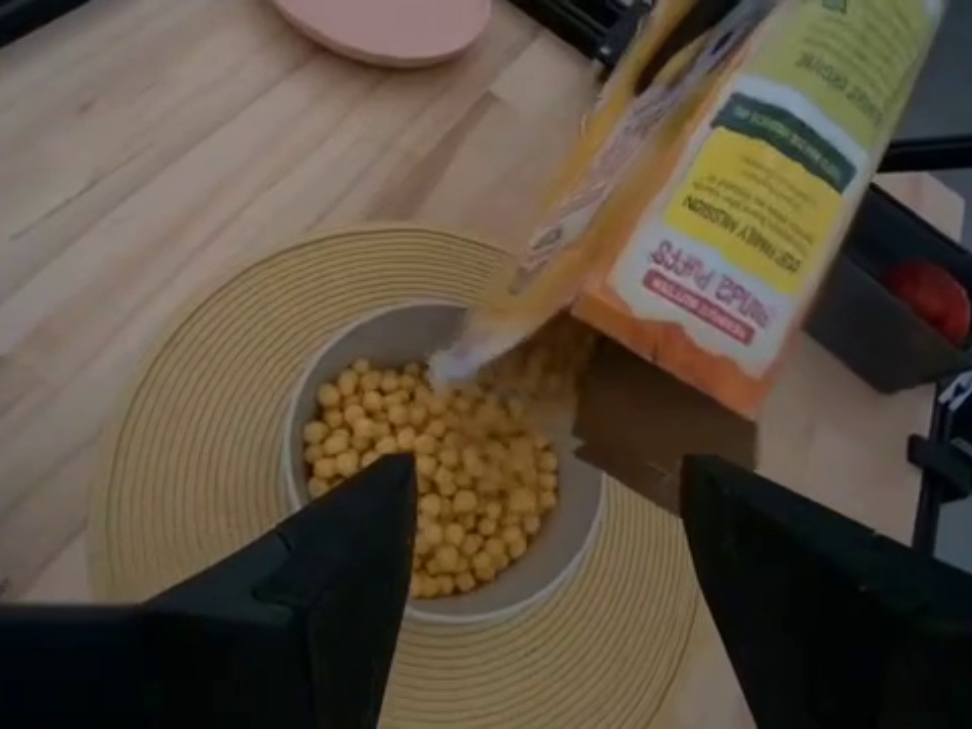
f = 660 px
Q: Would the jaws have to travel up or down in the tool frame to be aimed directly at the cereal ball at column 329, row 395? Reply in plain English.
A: In the gripper's frame, pointing straight at the cereal ball at column 329, row 395 requires the gripper to move down.
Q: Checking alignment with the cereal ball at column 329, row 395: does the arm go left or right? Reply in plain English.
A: Relative to the gripper, the cereal ball at column 329, row 395 is on the left.
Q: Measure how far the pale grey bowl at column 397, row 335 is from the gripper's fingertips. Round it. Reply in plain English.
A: The Euclidean distance from the gripper fingertips to the pale grey bowl is 27 centimeters.
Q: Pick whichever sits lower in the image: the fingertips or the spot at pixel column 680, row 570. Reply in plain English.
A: In the image, the spot at pixel column 680, row 570 appears lower than the fingertips.
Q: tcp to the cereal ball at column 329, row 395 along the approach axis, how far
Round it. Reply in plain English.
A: Moving straight along its axis, the tool tip reaches the level of the cereal ball at column 329, row 395 after 21 centimeters.
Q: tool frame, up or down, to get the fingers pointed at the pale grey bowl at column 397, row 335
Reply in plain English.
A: In the gripper's own frame, the vertical direction toward the pale grey bowl at column 397, row 335 is down.
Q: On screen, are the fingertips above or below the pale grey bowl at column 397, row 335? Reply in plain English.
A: In the image, the fingertips are below the pale grey bowl at column 397, row 335.
